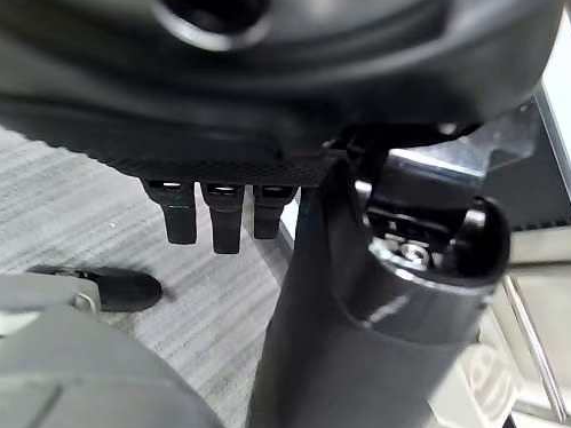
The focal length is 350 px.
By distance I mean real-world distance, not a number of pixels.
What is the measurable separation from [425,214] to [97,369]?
159 millimetres

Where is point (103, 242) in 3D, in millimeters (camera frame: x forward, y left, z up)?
(596, 320, -50)

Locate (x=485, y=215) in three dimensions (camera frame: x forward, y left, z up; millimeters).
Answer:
(72, -41, -1)

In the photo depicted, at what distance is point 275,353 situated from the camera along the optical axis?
0.097 meters

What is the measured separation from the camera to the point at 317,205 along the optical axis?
0.081 meters

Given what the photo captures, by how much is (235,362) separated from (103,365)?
57.7 cm

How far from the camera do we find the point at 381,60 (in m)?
0.051

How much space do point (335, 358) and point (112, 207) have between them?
2.051 ft

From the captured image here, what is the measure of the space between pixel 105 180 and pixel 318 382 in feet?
2.080

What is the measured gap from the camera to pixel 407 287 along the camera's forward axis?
0.208 ft

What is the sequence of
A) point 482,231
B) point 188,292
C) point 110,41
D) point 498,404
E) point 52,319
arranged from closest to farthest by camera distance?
point 110,41 < point 482,231 < point 52,319 < point 188,292 < point 498,404

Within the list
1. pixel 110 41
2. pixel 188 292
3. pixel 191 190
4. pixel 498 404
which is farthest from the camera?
pixel 498 404

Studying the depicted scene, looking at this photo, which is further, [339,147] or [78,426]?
[78,426]

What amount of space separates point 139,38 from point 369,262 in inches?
2.02

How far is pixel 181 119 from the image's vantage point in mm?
57

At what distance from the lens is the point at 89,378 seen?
0.481ft

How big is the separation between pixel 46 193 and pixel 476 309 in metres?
0.663

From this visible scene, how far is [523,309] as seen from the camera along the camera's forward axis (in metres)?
0.849

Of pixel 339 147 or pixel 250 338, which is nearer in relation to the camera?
pixel 339 147

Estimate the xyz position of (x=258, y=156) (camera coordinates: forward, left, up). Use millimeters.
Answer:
(72, 6, 12)

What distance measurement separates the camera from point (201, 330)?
0.659m

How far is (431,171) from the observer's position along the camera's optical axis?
0.230ft
